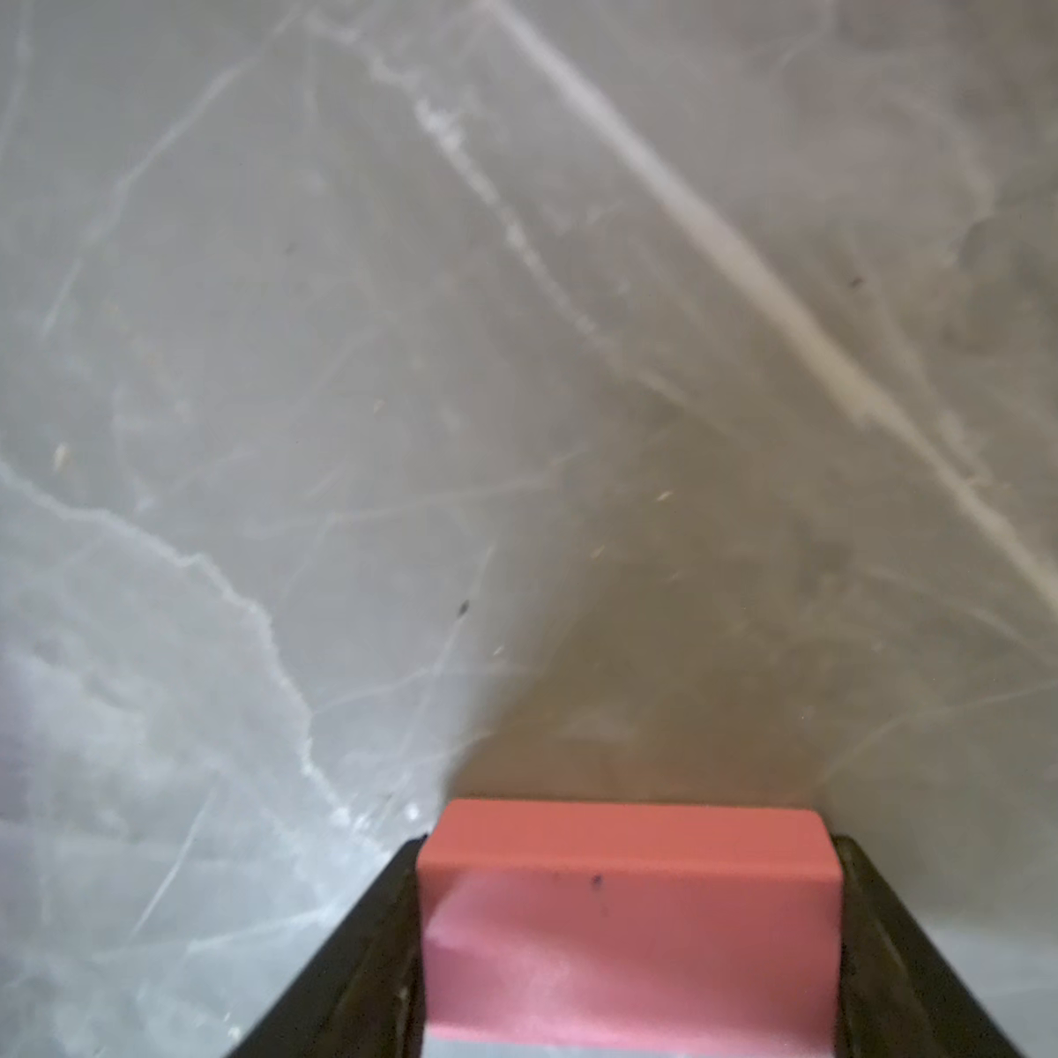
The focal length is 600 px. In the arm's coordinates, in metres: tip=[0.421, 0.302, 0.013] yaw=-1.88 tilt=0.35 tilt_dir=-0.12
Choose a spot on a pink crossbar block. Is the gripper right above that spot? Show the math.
Pink crossbar block: pixel (643, 927)
Where the gripper would land: (620, 872)
Gap right in the picture ≈ 0.004 m
Gap up in the picture ≈ 0.002 m
Picture right, in the arm's axes = (cos(yaw), sin(yaw)) = (cos(-1.88), sin(-1.88)) = (-0.304, -0.953)
Picture up, in the arm's axes = (-sin(yaw), cos(yaw)) = (0.953, -0.304)
Move = gap right × picture right + gap up × picture up = 0.004 × (-0.304, -0.953) + 0.002 × (0.953, -0.304) = (0.001, -0.004) m
New position = tip + move = (0.421, 0.302) + (0.001, -0.004) = (0.422, 0.298) m
Length of the move = √(0.001² + (-0.004)²) = 0.004 m
Lined up (within 0.02 m)? 0.004 < 0.02, so yes
